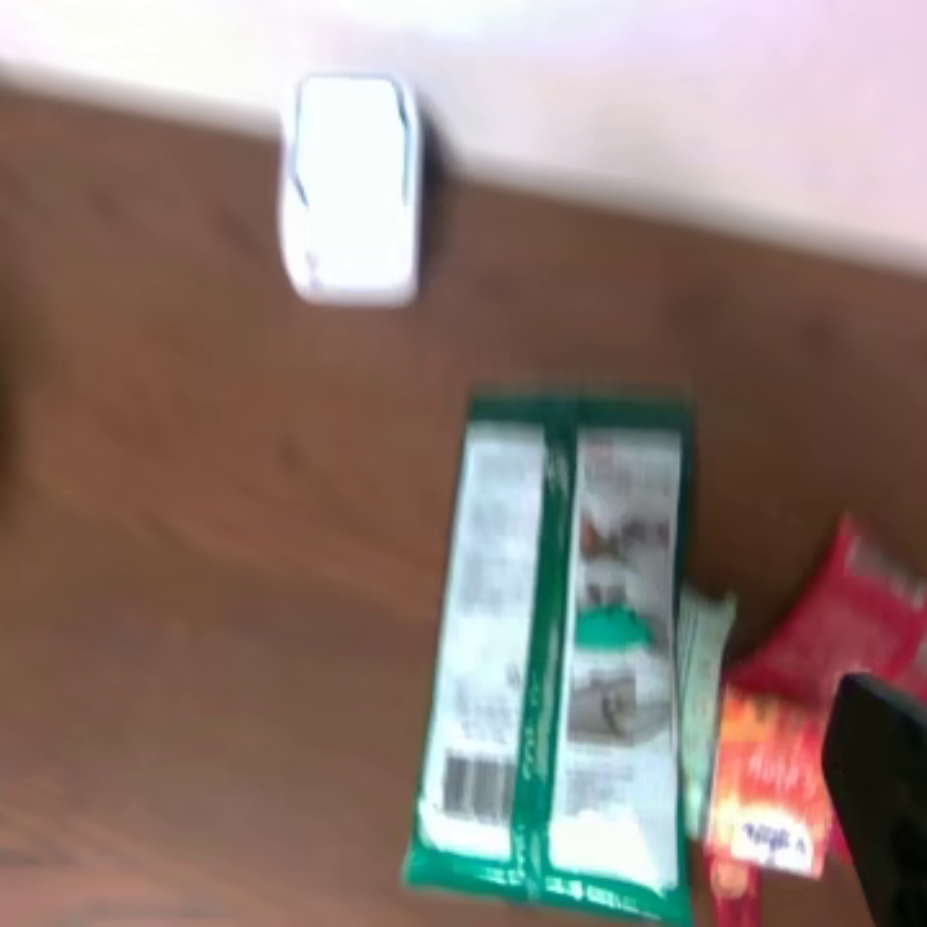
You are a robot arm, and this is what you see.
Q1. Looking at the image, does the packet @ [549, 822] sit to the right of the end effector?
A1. yes

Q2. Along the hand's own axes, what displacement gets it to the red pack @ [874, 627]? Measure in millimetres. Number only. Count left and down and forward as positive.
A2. (-264, 198, 303)

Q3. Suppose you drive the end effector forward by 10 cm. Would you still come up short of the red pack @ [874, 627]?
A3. yes

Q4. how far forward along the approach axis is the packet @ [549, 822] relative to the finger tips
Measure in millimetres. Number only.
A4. 231

